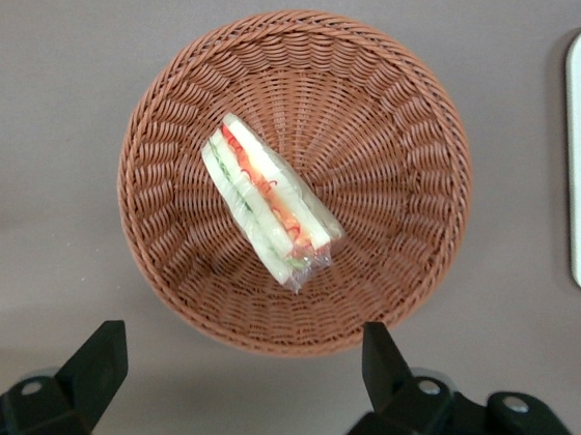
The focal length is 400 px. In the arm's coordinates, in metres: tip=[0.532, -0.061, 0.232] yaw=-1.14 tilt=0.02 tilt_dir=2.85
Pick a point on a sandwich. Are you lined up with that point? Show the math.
Sandwich: pixel (270, 203)
Spot straight below the gripper: (261, 244)
Error right in the image ≈ 0.007 m
Error up in the image ≈ 0.027 m
Image right, in the arm's axes = (cos(yaw), sin(yaw)) = (cos(-1.14), sin(-1.14)) = (0.418, -0.909)
Image up, in the arm's axes = (-sin(yaw), cos(yaw)) = (0.909, 0.418)
Move = error right × image right + error up × image up = 0.007 × (0.418, -0.909) + 0.027 × (0.909, 0.418) = (0.027, 0.005) m
Goal = tip + move = (0.532, -0.061) + (0.027, 0.005) = (0.559, -0.056) m
Distance to move = √(0.027² + 0.005²) = 0.027 m
Lined up (within 0.02 m)? 0.027 ≥ 0.02, so no
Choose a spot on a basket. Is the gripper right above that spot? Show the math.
Basket: pixel (410, 256)
Spot straight below the gripper: (261, 244)
Error right in the image ≈ 0.131 m
Error up in the image ≈ -0.037 m
Image right, in the arm's axes = (cos(yaw), sin(yaw)) = (cos(-1.14), sin(-1.14)) = (0.418, -0.909)
Image up, in the arm's axes = (-sin(yaw), cos(yaw)) = (0.909, 0.418)
Move = error right × image right + error up × image up = 0.131 × (0.418, -0.909) + (-0.037) × (0.909, 0.418) = (0.021, -0.135) m
Goal = tip + move = (0.532, -0.061) + (0.021, -0.135) = (0.553, -0.196) m
Distance to move = √(0.021² + (-0.135)²) = 0.137 m
Lined up (within 0.02 m)? 0.137 ≥ 0.02, so no
